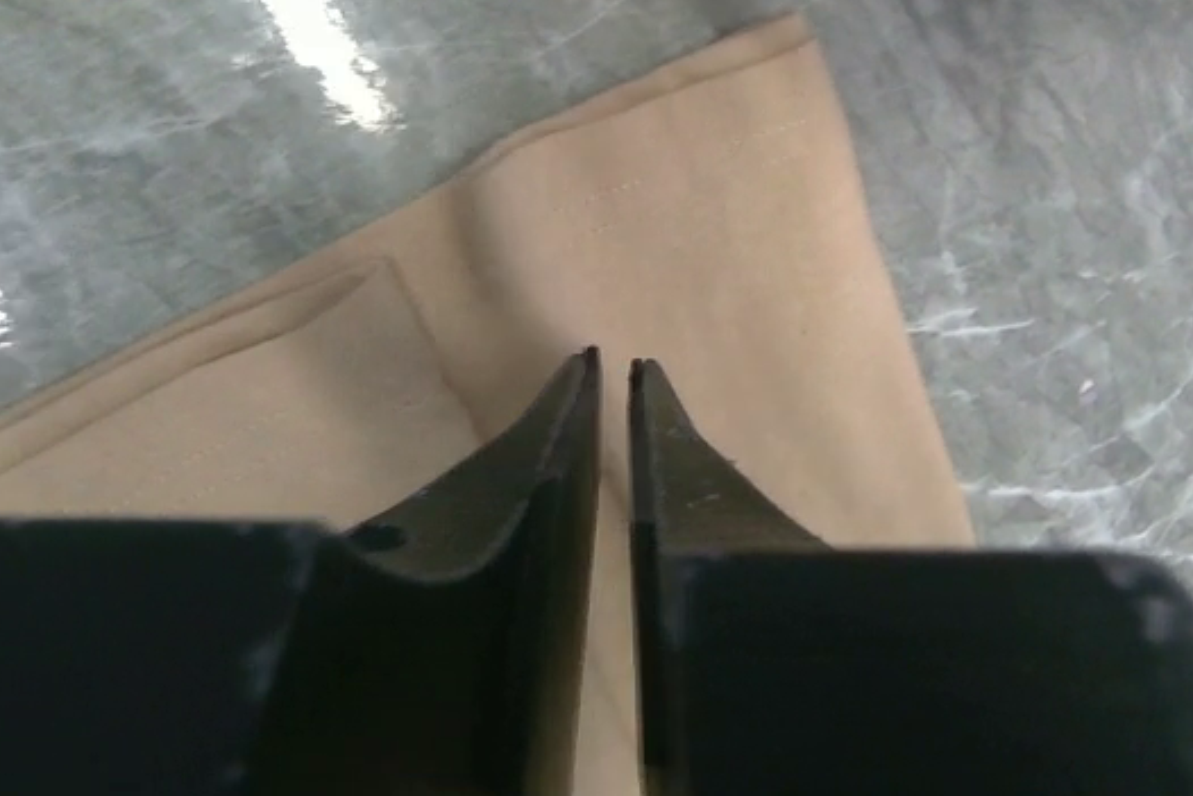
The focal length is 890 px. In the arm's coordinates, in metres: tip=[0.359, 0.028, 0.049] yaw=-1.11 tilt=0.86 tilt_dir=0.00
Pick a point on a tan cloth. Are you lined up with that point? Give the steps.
Tan cloth: pixel (681, 221)
Spot straight below the gripper: (539, 335)
Error right in the picture ≈ 0.030 m
Error up in the picture ≈ 0.023 m
Picture right, in the arm's axes = (cos(yaw), sin(yaw)) = (cos(-1.11), sin(-1.11)) = (0.445, -0.896)
Picture up, in the arm's axes = (-sin(yaw), cos(yaw)) = (0.896, 0.445)
Move = error right × picture right + error up × picture up = 0.030 × (0.445, -0.896) + 0.023 × (0.896, 0.445) = (0.034, -0.017) m
Goal = tip + move = (0.359, 0.028) + (0.034, -0.017) = (0.393, 0.011) m
Length of the move = √(0.034² + (-0.017)²) = 0.038 m
Lined up (within 0.02 m)? 0.038 ≥ 0.02, so no
